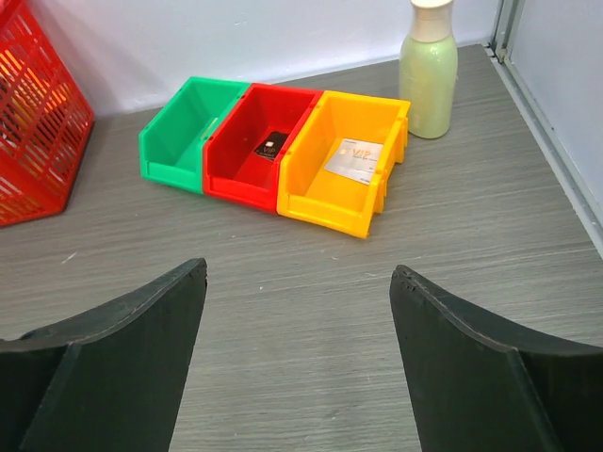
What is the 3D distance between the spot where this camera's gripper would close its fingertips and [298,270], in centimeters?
29.4

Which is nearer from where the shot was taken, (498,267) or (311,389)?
(311,389)

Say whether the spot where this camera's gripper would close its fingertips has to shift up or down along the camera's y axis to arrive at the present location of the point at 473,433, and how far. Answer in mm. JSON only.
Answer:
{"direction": "down", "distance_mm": 27}

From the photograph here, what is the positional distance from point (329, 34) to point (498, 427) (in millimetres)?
688

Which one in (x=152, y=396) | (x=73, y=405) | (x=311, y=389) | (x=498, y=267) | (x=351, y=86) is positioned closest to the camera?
(x=73, y=405)

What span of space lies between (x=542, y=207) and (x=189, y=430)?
1.490 feet

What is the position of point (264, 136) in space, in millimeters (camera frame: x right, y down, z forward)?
(-61, -142, 584)

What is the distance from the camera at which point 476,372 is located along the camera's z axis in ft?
0.249

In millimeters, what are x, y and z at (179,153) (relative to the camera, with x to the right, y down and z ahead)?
(-201, -116, 599)

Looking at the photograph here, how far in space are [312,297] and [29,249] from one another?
1.479 feet

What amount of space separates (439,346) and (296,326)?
32.0cm

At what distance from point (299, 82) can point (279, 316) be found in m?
0.442

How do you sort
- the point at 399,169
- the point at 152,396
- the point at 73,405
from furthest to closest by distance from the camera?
the point at 399,169 > the point at 152,396 > the point at 73,405

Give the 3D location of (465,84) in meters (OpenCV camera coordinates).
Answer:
(0.251, -0.217, 0.563)

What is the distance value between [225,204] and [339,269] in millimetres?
195

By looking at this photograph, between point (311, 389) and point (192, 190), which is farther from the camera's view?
point (192, 190)

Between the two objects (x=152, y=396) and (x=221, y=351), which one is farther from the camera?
(x=221, y=351)

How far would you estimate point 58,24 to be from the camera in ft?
2.017

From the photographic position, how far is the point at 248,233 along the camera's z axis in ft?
1.598

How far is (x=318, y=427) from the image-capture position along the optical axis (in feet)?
1.130

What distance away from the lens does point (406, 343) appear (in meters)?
0.125

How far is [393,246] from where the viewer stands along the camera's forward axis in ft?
1.423

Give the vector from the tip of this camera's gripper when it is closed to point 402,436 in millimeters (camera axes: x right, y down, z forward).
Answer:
(92, 171, 177)

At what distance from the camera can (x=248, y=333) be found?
41.0 cm

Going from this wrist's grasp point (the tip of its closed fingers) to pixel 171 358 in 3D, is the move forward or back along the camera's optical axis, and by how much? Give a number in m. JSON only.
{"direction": "back", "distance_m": 0.037}

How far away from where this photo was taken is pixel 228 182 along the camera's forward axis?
0.485 m

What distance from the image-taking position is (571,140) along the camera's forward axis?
1.537ft
